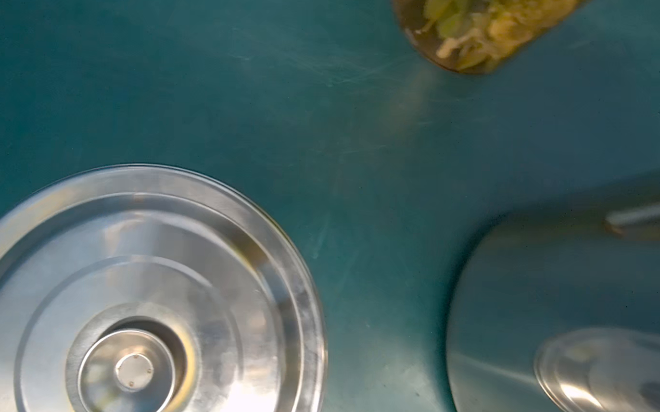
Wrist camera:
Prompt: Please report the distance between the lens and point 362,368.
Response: 10 in.

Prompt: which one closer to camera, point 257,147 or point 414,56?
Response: Point 257,147.

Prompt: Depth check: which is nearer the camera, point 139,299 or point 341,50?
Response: Point 139,299.

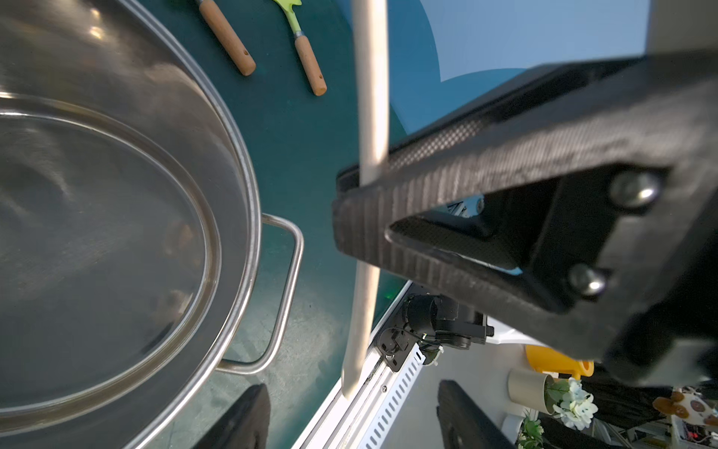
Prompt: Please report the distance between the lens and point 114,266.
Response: 9 in.

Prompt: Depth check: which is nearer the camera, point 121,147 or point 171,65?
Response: Point 171,65.

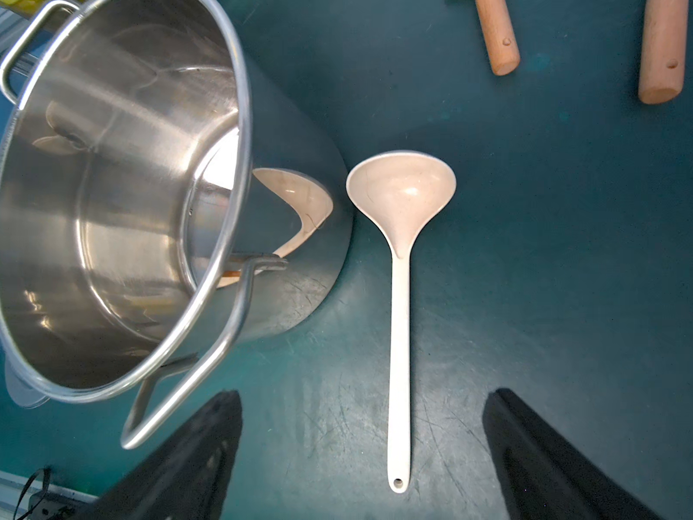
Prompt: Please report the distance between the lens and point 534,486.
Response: 3 in.

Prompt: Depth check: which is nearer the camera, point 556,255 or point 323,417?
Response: Point 556,255.

